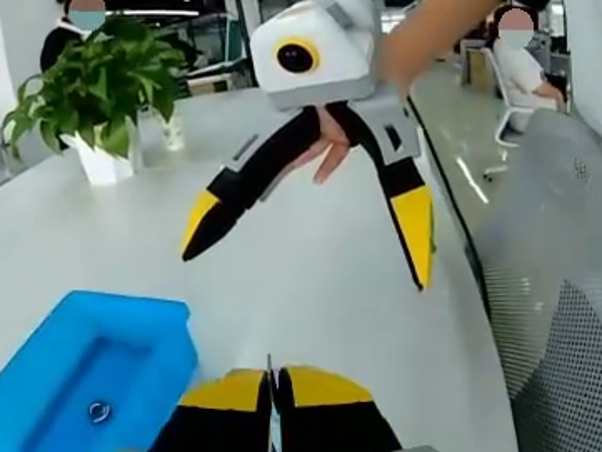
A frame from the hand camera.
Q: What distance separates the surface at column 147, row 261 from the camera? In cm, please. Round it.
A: 38 cm.
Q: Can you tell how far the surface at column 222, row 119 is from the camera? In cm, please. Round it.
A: 106 cm.
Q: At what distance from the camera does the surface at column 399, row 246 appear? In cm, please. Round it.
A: 36 cm.
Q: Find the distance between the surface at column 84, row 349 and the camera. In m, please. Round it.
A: 0.25 m.
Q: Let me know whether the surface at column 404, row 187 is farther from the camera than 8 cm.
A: Yes.
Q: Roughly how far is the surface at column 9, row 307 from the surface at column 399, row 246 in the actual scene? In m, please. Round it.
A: 0.46 m.
